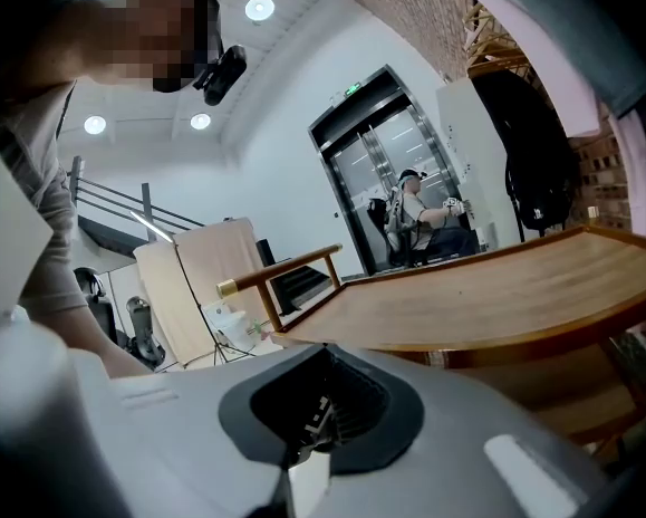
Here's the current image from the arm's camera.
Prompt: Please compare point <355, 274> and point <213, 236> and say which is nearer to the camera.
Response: point <213, 236>

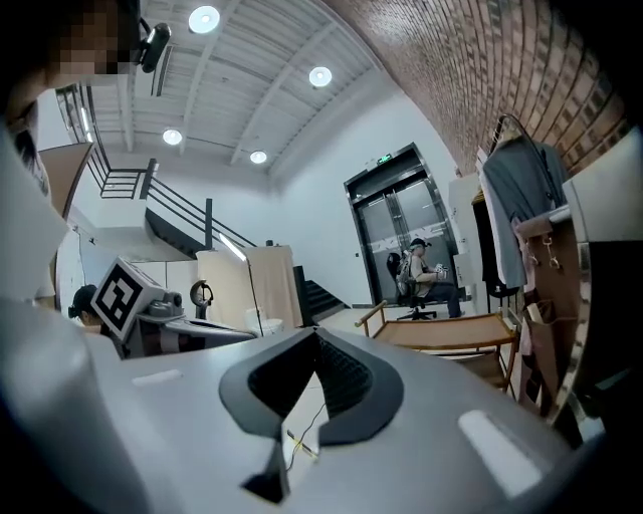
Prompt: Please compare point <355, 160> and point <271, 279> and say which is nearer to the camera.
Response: point <271, 279>

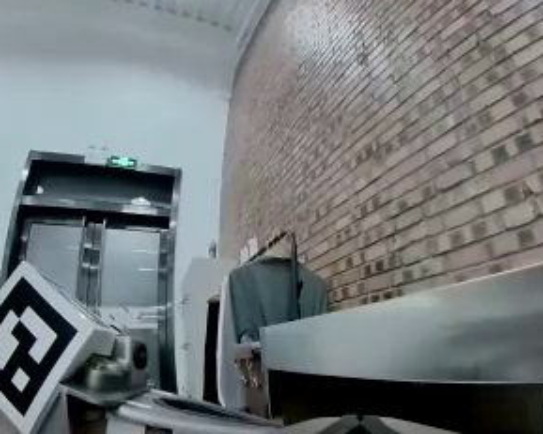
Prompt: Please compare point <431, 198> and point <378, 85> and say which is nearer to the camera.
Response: point <431, 198>

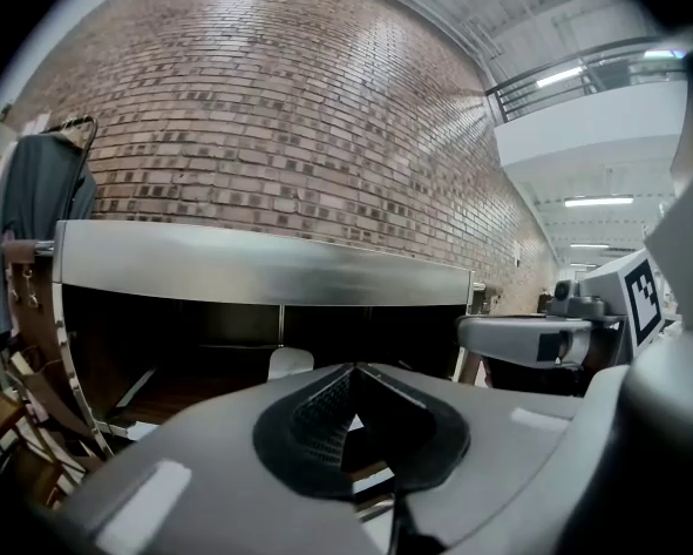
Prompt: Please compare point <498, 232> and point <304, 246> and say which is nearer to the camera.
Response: point <304, 246>

